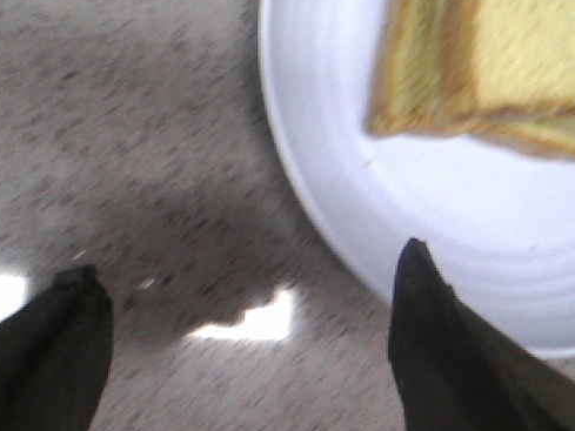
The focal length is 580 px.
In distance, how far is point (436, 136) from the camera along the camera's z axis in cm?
23.3

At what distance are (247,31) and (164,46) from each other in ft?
0.11

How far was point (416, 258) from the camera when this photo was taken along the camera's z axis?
0.11 meters

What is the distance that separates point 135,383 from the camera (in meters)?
0.21

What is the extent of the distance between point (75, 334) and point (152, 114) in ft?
0.44

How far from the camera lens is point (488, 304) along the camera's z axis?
0.23 meters

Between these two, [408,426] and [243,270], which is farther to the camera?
[243,270]

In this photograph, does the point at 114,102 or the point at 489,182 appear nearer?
the point at 114,102

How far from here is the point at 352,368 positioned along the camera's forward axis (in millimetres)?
233

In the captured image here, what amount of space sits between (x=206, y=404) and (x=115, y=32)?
14.4 cm

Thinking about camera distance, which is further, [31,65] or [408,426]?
[31,65]

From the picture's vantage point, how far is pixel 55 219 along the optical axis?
20.8 cm

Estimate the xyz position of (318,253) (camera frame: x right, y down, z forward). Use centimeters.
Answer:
(1.2, 1.5, 23.0)

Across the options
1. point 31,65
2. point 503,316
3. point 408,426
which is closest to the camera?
point 408,426

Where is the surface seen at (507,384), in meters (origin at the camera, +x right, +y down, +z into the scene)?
(0.029, 0.022, 0.078)

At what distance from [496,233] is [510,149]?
35 millimetres

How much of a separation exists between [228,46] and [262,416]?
0.471 feet

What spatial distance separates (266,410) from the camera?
22.6 cm

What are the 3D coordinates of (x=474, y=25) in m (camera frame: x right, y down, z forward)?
(0.055, -0.056, 0.170)

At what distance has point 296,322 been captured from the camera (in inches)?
8.98

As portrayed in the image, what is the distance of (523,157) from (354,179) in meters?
0.08

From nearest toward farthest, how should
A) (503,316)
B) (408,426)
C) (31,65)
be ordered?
1. (408,426)
2. (31,65)
3. (503,316)

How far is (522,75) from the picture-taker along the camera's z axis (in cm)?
17.4
